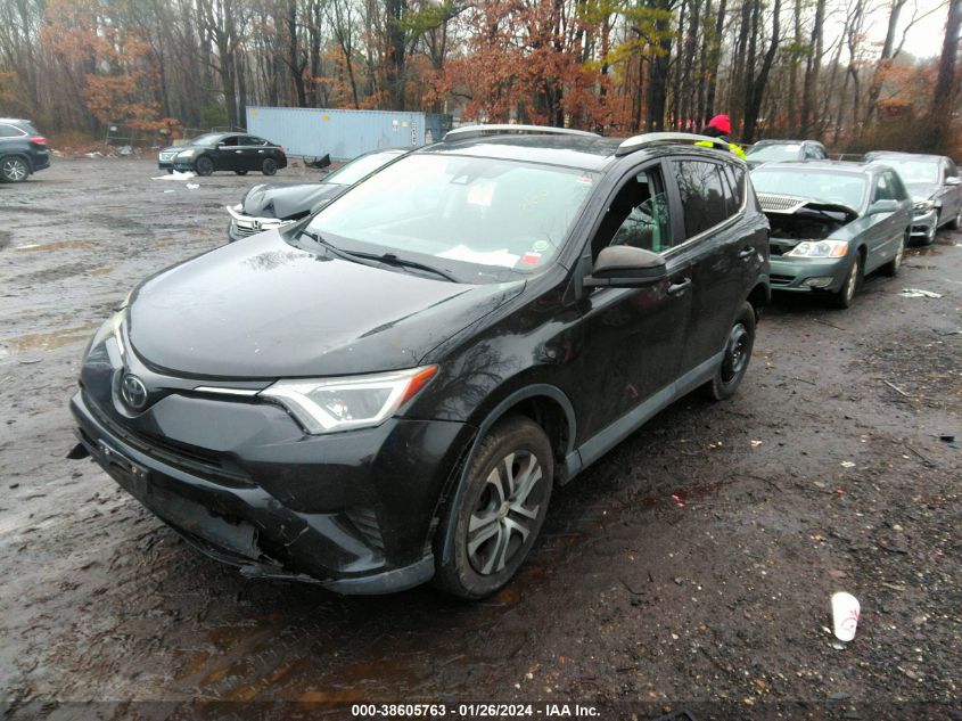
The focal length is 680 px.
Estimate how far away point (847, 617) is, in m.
2.916
